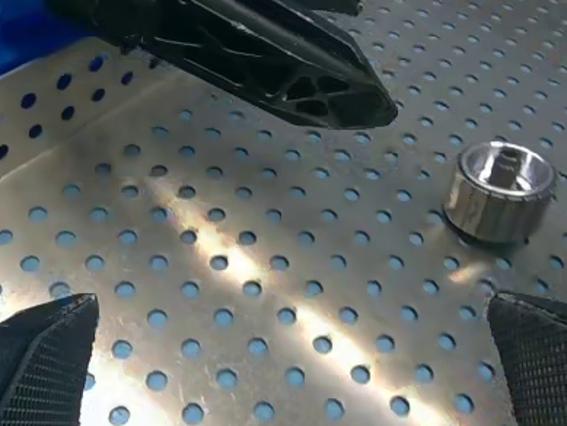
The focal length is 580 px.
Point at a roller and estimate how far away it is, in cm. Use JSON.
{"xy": [497, 191], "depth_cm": 20.9}
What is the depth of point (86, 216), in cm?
21.3
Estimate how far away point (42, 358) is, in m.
0.07
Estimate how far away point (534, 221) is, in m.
0.22
